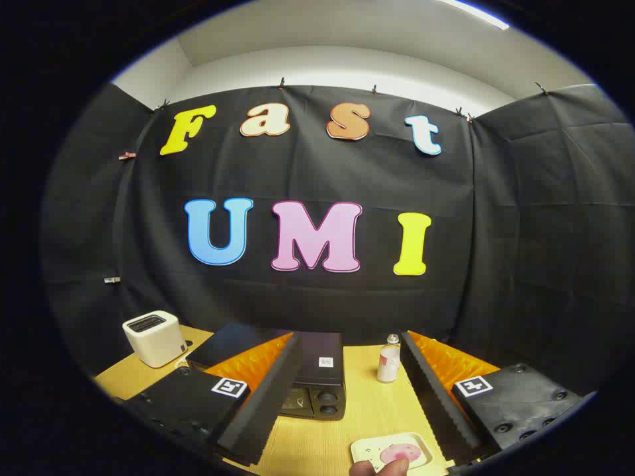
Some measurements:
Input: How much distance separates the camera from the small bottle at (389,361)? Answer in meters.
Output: 0.463 m
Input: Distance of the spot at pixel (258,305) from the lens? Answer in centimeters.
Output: 86.7 cm
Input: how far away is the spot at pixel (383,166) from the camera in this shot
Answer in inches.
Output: 34.6 in
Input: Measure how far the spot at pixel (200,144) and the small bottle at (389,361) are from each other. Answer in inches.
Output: 51.4 in
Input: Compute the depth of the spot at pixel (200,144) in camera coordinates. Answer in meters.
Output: 0.905 m
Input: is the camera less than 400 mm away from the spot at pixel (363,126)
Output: Nope
